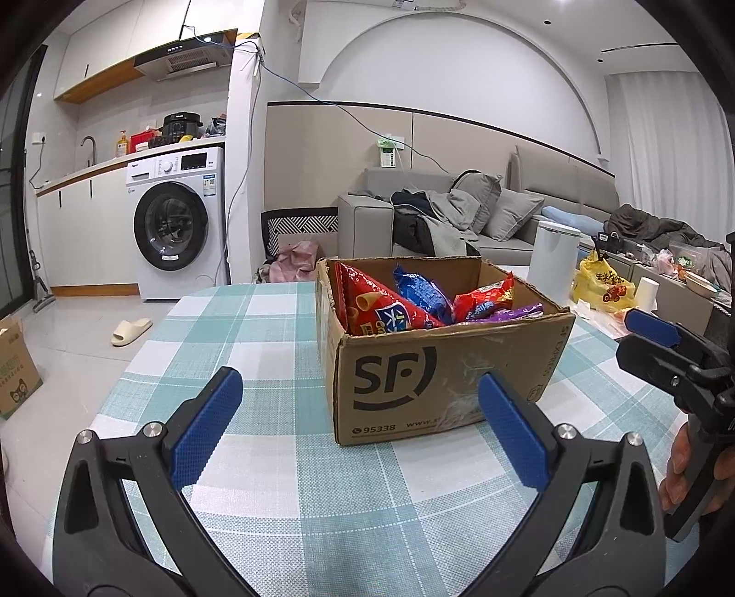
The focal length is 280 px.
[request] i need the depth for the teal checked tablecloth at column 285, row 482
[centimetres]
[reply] About 17.1 cm.
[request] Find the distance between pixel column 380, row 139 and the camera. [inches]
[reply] Estimated at 76.7 in.
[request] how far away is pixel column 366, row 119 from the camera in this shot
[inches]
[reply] Close to 75.7 in.
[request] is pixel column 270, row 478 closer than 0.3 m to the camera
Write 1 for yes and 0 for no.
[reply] 1
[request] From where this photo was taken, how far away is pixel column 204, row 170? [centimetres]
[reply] 126.2 cm, roughly.
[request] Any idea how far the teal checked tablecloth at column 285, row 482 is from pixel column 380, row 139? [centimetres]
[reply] That's roughly 219.9 cm.
